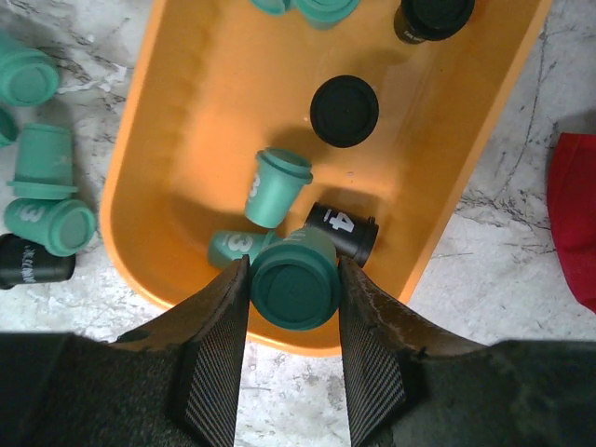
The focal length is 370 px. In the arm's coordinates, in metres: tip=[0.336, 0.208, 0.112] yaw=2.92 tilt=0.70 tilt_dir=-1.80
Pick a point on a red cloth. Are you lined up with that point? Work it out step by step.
Red cloth: at (572, 176)
Going straight down, the gripper lands at: (285, 269)
Offset right in the image ≈ 0.176 m
Offset up in the image ≈ 0.033 m
Image right, in the arm's axes = (cos(yaw), sin(yaw)) = (cos(2.92), sin(2.92)) = (-0.976, 0.220)
Image up, in the arm's axes = (-sin(yaw), cos(yaw)) = (-0.220, -0.976)
Move = offset right * image right + offset up * image up = 0.176 * (-0.976, 0.220) + 0.033 * (-0.220, -0.976) = (-0.179, 0.007) m
Goal = tip + move = (0.336, 0.208) + (-0.179, 0.007) = (0.157, 0.215) m
Distance to move = sqrt((-0.179)^2 + 0.007^2) = 0.179 m
Lined up (within 0.02 m)? 0.179 >= 0.02, so no
